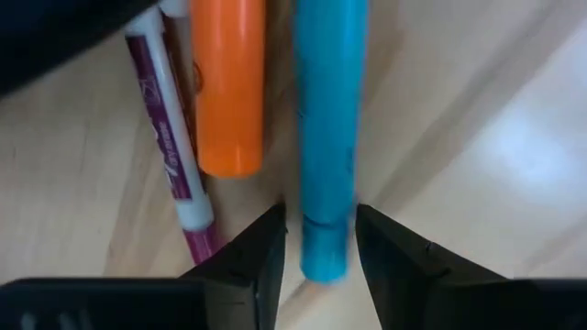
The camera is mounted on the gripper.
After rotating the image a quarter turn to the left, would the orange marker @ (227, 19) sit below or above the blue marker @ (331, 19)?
below
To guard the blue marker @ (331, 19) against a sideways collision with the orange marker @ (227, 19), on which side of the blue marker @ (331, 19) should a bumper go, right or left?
left
